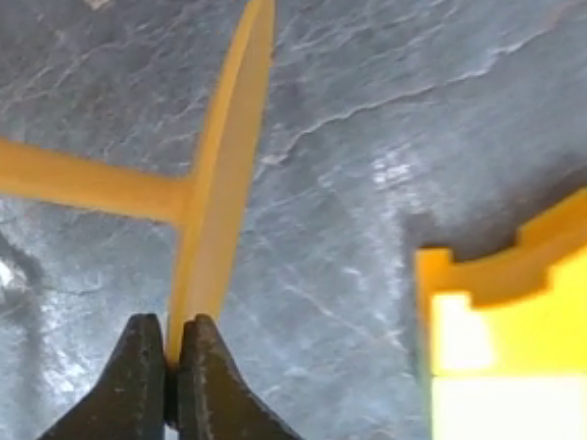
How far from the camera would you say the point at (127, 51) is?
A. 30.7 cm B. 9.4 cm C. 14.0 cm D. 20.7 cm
D

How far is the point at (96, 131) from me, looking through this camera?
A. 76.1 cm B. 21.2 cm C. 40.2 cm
B

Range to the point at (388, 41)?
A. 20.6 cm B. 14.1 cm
A

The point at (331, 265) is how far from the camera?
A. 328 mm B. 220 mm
B

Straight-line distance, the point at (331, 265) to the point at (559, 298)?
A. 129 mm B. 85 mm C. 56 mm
C

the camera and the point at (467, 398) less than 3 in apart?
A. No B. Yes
A

